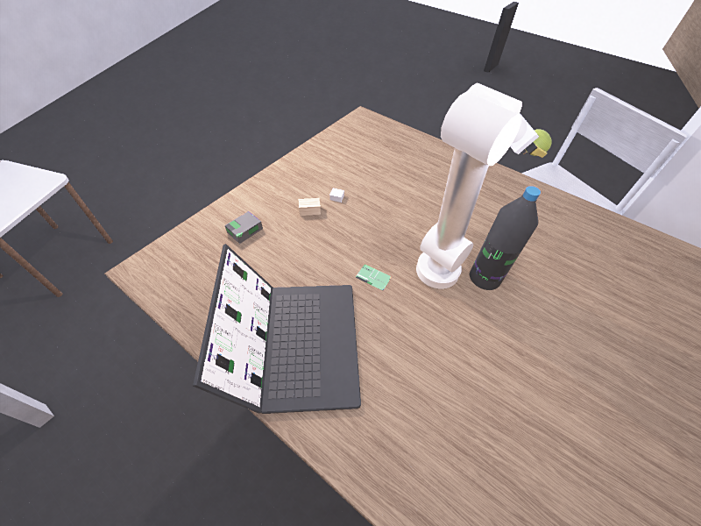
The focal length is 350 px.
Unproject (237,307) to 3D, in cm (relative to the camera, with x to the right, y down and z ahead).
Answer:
(-24.5, 9.6, 76.6)

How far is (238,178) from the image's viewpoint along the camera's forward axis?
2.432m

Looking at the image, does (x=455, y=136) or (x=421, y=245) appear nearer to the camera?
(x=455, y=136)

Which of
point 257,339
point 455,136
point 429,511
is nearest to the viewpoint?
point 455,136

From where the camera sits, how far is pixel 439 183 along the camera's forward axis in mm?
1239

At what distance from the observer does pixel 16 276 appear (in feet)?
6.187

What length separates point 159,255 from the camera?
3.312ft

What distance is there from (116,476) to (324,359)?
113.7 centimetres

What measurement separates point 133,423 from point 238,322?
1093 millimetres

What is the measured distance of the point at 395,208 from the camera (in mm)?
1156

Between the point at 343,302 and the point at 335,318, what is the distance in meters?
0.050

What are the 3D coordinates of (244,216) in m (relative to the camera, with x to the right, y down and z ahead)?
(-0.318, -0.141, 1.069)

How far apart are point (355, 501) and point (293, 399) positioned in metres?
0.226

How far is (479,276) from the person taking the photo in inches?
37.17

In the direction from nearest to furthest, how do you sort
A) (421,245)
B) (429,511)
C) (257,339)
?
(429,511) < (257,339) < (421,245)

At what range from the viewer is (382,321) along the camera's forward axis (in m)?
0.898

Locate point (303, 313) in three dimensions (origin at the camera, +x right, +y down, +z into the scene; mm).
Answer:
(-118, 127, 892)

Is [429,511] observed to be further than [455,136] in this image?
Yes

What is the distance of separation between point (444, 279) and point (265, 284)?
1.540 ft

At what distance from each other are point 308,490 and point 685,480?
1117 millimetres

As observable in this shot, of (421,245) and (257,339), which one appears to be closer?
(257,339)

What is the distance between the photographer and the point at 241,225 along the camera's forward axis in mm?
1044

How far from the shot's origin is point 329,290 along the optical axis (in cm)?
93.7
